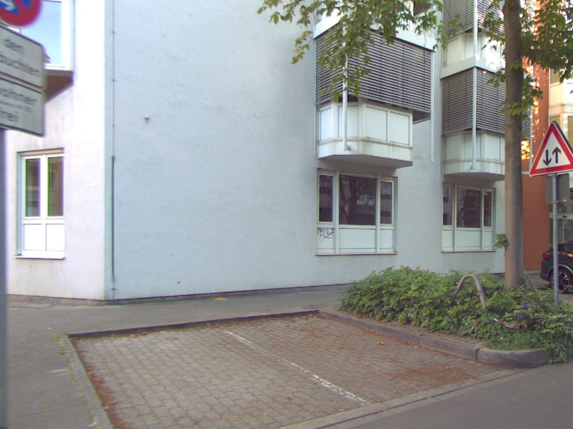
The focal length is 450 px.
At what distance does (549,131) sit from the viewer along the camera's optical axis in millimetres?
6361

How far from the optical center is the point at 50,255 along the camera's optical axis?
9693mm

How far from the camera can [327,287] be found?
1129cm

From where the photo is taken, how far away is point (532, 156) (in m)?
6.60

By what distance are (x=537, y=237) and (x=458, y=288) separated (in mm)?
12413

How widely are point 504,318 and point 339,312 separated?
2.98 m

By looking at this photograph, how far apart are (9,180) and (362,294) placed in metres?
7.71

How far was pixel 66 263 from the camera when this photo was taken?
373 inches

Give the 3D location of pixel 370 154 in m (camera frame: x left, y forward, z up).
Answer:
(-2.14, 11.29, 1.47)

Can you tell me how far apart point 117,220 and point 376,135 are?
6.10 m

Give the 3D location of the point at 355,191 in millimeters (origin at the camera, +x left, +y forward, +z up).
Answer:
(-2470, 15898, 797)

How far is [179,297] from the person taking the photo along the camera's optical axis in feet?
31.7

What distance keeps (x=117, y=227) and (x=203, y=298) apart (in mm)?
2154

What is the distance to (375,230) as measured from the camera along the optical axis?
12.5m

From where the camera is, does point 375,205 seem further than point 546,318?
Yes

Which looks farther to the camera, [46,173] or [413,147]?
[413,147]

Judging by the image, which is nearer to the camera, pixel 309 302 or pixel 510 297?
pixel 510 297

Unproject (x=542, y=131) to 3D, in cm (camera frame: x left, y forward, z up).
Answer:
(-389, 645, 122)

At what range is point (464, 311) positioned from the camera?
6.32 meters

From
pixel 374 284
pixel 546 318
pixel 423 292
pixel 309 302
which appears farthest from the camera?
pixel 309 302

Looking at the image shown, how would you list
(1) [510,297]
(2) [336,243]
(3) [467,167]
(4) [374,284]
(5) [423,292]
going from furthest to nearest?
1. (3) [467,167]
2. (2) [336,243]
3. (4) [374,284]
4. (5) [423,292]
5. (1) [510,297]

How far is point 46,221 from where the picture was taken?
9914mm

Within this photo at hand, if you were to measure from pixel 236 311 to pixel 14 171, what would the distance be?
228 inches
